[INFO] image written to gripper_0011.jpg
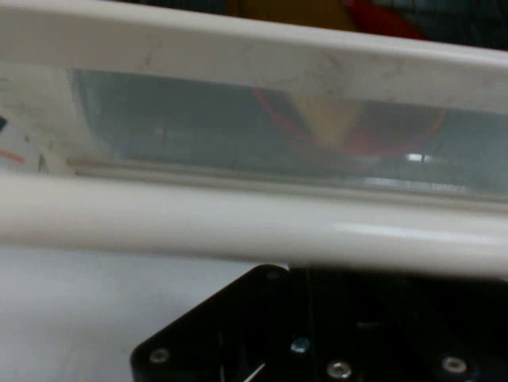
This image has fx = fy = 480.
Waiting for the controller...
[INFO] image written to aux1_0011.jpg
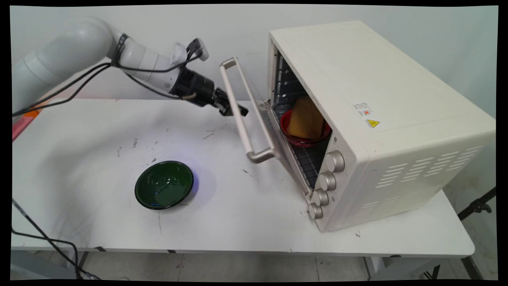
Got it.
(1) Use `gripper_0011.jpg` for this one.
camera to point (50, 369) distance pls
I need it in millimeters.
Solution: about 315 mm
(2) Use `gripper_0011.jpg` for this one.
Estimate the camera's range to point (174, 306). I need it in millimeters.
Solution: about 351 mm
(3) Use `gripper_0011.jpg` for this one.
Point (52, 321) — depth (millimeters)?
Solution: about 336 mm
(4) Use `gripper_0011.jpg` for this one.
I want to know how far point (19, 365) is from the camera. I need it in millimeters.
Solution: about 314 mm
